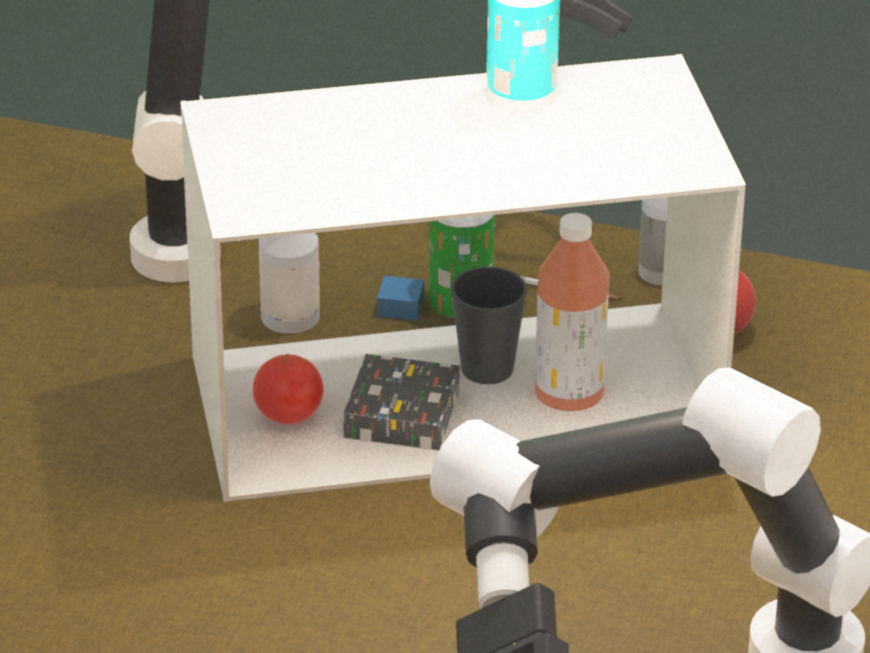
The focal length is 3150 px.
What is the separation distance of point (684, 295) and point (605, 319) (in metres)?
0.123

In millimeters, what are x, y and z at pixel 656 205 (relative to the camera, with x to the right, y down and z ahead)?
(227, -124, 3222)

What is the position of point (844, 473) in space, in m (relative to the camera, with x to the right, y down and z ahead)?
(0.394, 0.141, 3.024)

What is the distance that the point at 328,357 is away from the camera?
10.370 feet

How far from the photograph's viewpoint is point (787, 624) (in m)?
2.758

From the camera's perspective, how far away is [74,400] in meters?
3.109

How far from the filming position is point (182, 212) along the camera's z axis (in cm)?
324.3

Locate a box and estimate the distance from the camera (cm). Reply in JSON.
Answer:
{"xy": [401, 401], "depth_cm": 305.0}

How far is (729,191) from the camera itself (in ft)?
9.583

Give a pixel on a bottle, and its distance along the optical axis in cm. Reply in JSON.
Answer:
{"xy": [290, 282], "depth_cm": 316.5}

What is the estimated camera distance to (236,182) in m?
2.879

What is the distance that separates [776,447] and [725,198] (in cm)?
49.2

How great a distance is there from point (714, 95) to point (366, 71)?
21.10 inches

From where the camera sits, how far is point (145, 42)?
4.913 meters

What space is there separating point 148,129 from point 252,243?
0.724ft

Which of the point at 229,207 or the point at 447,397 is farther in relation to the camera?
the point at 447,397

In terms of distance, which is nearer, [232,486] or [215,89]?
[232,486]

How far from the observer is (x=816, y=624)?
2.745 m

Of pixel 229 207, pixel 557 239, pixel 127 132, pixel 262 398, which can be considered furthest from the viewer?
pixel 127 132
